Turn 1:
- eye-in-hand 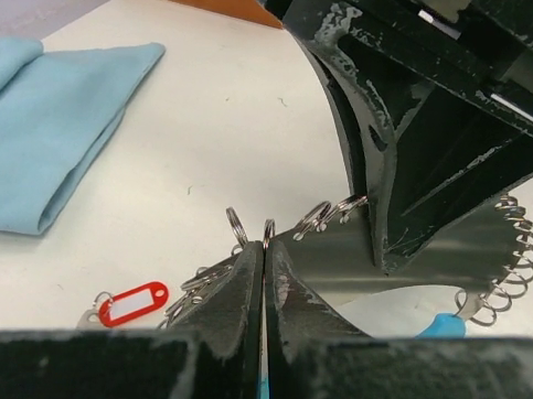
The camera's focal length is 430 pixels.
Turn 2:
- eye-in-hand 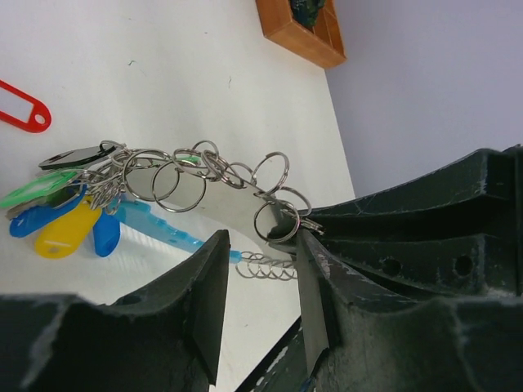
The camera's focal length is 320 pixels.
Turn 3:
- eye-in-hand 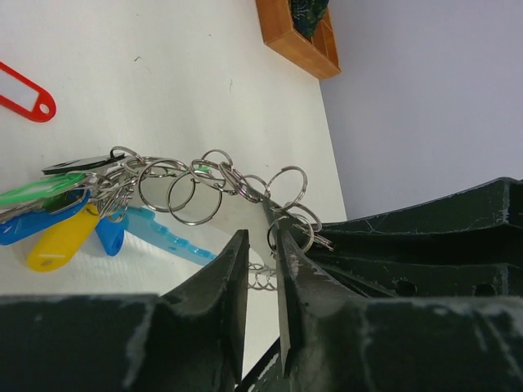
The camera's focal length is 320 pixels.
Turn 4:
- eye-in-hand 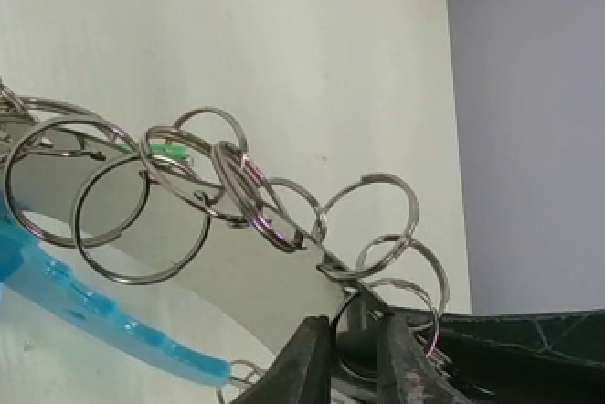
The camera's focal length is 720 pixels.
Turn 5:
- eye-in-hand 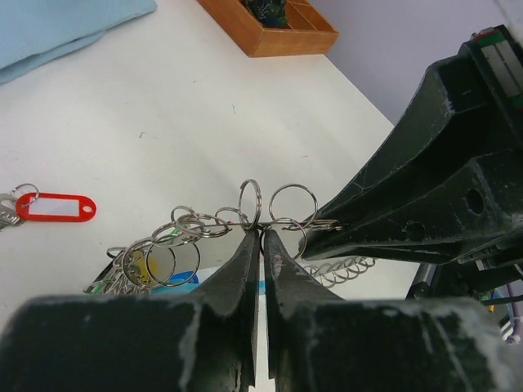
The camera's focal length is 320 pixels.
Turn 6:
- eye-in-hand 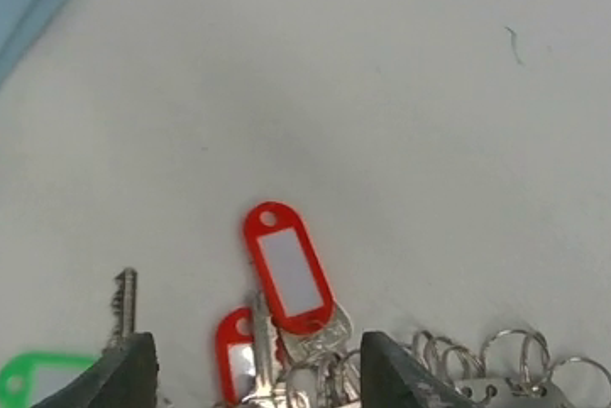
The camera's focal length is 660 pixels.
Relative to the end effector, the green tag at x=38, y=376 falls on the left.
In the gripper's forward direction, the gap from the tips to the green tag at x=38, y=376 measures 2.6 cm.
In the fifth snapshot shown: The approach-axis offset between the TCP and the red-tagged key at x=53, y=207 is 5.7 cm.
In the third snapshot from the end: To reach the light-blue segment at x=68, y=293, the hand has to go left.
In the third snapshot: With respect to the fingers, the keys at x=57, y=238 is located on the left.
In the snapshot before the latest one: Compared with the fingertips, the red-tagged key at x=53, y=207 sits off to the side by 14.8 cm to the left.
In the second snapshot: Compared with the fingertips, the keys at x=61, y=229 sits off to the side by 11.2 cm to the left.
